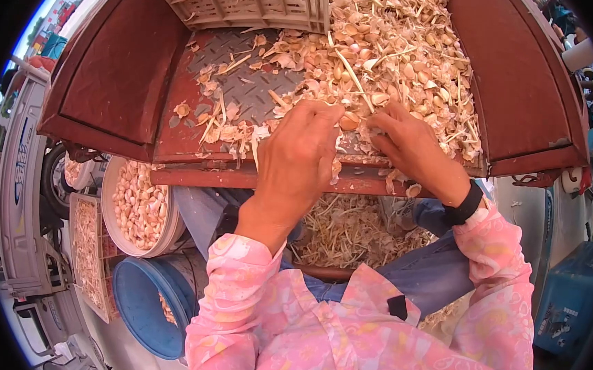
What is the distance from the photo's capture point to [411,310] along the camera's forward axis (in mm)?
277

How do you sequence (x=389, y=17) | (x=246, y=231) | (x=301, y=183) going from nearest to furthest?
(x=301, y=183), (x=246, y=231), (x=389, y=17)

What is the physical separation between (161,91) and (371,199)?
64.6 centimetres

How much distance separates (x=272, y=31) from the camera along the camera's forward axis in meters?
0.332

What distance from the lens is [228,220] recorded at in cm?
23.7

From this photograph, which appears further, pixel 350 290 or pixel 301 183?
pixel 350 290

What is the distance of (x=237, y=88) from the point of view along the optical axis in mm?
325

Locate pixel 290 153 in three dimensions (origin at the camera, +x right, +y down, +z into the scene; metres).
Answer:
(-0.005, -0.026, 0.170)

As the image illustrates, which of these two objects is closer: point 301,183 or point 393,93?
point 301,183

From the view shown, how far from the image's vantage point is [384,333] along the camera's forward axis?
0.611 ft

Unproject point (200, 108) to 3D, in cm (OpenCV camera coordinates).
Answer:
(-16.7, -13.3, 32.3)

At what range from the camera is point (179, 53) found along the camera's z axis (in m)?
0.328

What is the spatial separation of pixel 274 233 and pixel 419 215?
50.4 cm

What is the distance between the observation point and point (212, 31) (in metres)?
0.347

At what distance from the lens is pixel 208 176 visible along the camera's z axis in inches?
12.16

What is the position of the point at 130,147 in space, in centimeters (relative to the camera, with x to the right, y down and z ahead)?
(-26.7, -6.4, 25.8)

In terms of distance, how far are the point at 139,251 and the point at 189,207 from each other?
0.943 feet

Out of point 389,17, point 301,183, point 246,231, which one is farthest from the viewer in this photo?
point 389,17

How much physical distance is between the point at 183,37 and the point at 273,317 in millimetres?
583

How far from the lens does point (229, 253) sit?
0.648ft

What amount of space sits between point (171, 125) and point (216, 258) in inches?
10.21

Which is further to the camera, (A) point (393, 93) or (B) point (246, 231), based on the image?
(A) point (393, 93)

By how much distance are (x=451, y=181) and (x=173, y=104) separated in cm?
45.9
